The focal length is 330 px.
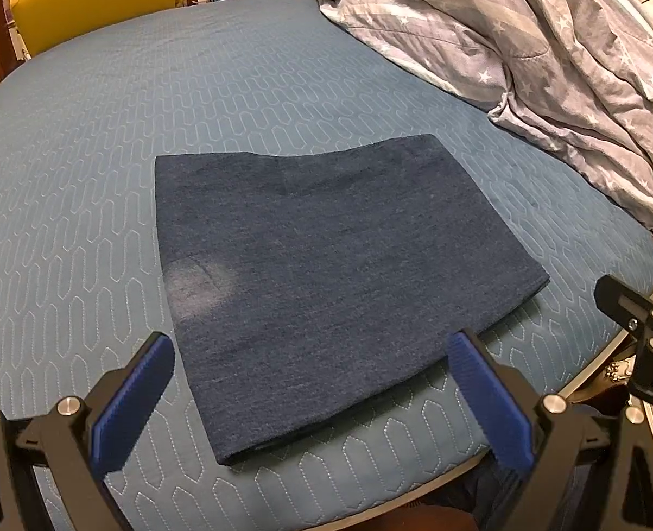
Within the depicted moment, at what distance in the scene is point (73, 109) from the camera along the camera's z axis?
19.52 inches

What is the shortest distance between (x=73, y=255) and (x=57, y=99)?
57.0cm

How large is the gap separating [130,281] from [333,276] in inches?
7.96

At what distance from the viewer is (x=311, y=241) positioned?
29.7 centimetres

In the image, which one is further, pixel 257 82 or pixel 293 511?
pixel 257 82

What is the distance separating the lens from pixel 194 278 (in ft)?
0.87

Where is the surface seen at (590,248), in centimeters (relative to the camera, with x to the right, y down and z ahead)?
(37.9, -1.5, 36.7)

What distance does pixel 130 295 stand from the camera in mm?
285

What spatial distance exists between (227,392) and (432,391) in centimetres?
16.3

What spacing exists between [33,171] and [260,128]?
40.0cm

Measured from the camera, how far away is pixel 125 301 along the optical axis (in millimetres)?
280

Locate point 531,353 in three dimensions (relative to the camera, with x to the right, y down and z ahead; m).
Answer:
(0.203, 0.090, 0.279)

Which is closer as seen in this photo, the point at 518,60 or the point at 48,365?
the point at 48,365

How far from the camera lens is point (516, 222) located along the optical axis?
1.255 feet

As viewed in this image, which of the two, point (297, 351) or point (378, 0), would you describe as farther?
point (378, 0)

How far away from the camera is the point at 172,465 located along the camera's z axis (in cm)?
20.3

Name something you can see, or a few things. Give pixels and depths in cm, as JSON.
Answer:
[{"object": "crumpled grey star-print duvet", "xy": [531, 25], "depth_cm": 38.1}, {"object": "dark blue pants", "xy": [330, 275], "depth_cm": 28.2}, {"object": "blue quilted bed", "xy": [59, 210], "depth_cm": 34.0}]

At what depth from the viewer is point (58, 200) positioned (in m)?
0.35
